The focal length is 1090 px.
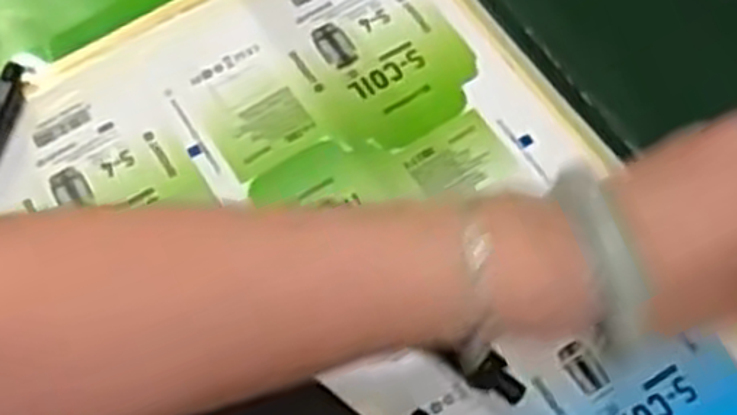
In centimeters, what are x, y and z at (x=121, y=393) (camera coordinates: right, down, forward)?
(-7.5, 5.7, 33.9)

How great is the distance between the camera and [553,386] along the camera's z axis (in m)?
0.42

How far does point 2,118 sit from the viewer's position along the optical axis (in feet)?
1.62

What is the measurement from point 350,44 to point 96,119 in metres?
0.12

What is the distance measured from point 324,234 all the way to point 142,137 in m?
0.19

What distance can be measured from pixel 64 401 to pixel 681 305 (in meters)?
0.20

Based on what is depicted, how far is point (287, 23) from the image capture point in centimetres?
51.8

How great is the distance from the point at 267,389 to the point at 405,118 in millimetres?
172

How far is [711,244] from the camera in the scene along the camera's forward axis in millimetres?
347

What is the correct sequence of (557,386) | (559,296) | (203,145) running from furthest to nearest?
(203,145), (557,386), (559,296)

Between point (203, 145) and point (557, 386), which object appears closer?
point (557, 386)

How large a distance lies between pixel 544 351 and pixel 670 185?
0.10 m

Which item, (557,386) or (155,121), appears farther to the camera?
(155,121)

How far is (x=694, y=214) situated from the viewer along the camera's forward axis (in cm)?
34.8

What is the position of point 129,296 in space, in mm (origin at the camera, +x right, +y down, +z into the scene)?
(-71, 27, 331)

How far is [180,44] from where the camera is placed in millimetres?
517

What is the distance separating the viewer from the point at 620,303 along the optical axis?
0.35m

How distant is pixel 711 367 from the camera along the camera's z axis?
42.3 cm

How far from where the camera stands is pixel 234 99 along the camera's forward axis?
502 millimetres

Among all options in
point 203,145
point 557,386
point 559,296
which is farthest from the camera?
point 203,145

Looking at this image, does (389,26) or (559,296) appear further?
(389,26)

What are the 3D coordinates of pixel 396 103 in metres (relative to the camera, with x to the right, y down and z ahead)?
(0.013, -0.047, 0.491)

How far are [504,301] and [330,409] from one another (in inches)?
4.06
